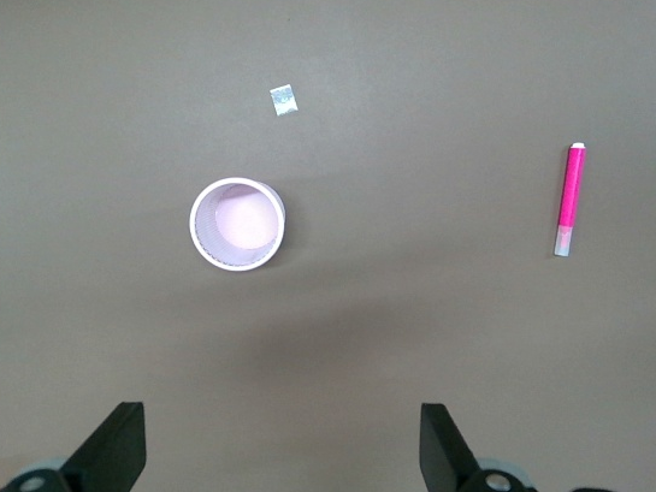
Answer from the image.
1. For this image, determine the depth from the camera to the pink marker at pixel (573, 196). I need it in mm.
543
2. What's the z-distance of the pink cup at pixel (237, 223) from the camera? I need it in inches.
20.9
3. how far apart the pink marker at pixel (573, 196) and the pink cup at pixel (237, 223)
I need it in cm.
38.7
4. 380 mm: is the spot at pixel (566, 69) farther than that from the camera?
Yes
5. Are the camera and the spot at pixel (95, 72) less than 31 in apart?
Yes
